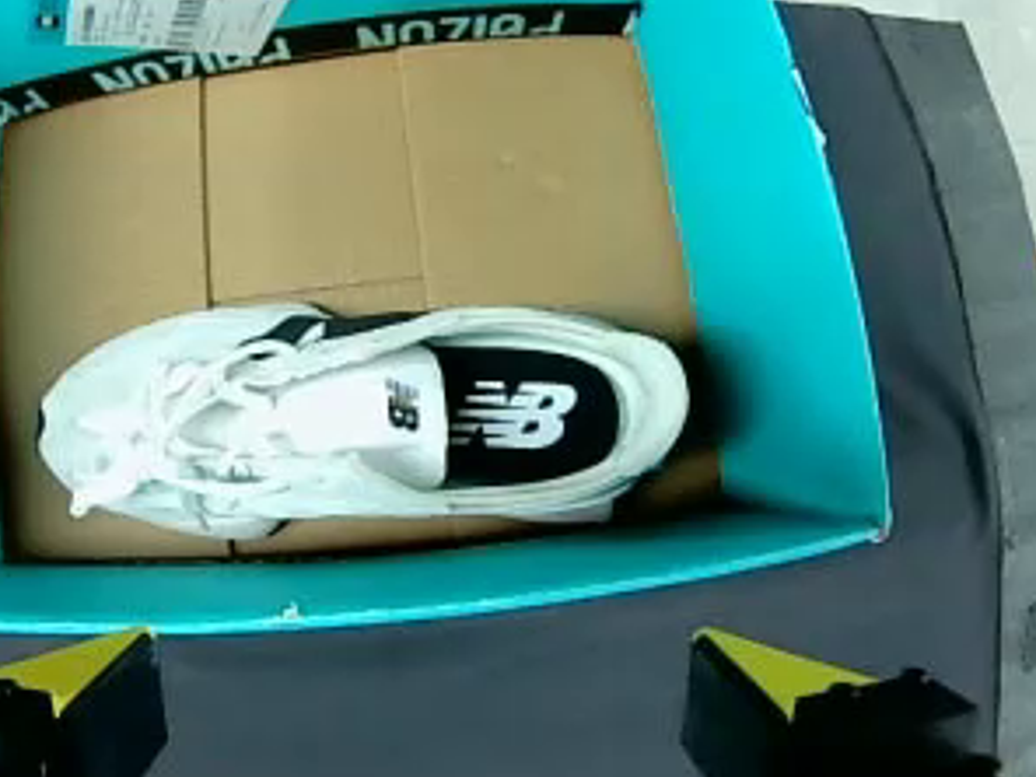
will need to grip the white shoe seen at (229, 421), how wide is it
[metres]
0.077 m
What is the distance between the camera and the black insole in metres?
0.318 m
